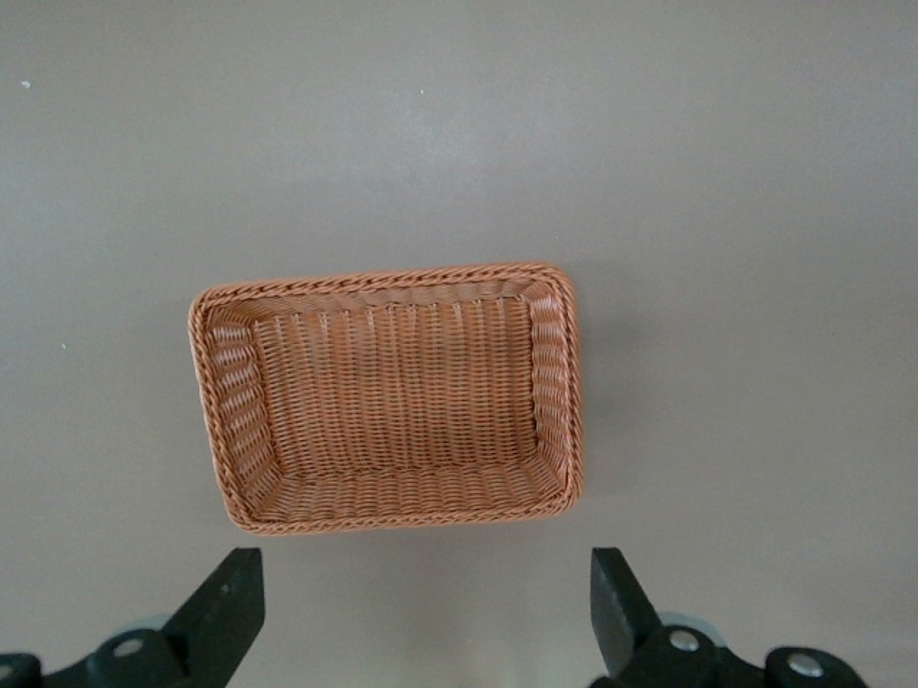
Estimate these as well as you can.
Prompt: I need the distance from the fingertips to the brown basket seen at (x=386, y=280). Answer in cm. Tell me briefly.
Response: Around 34.9 centimetres to the brown basket.

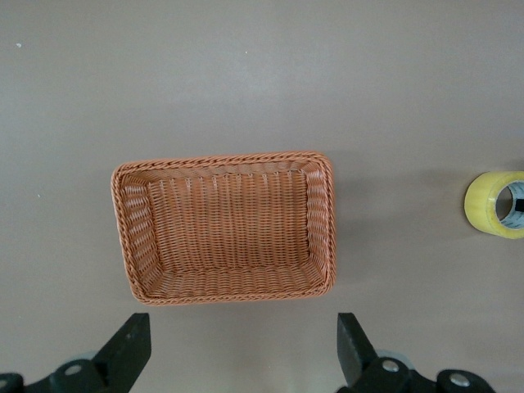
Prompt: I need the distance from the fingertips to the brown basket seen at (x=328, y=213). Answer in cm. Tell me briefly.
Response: Around 35.5 centimetres to the brown basket.

